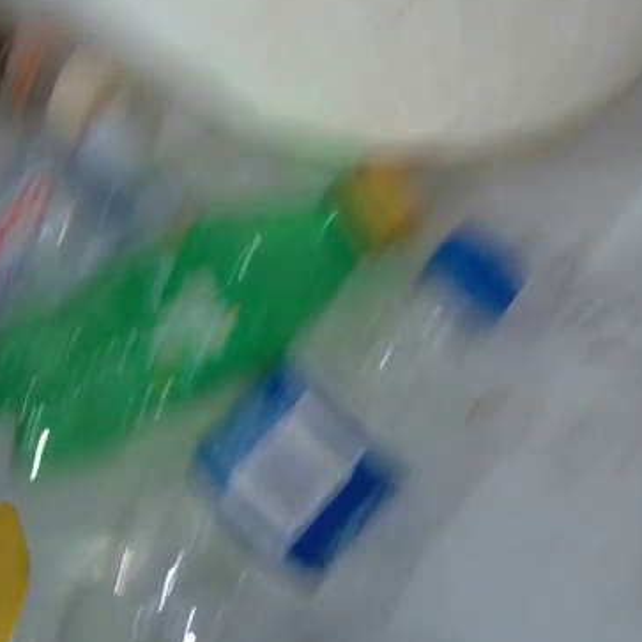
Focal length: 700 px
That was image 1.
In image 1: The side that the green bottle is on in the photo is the left.
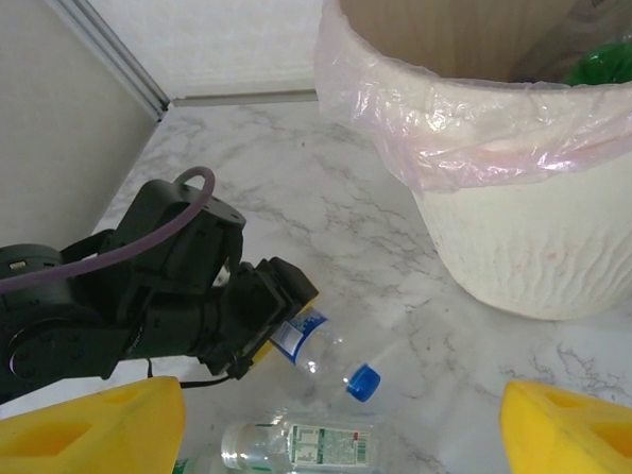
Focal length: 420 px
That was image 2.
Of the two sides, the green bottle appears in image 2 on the right.
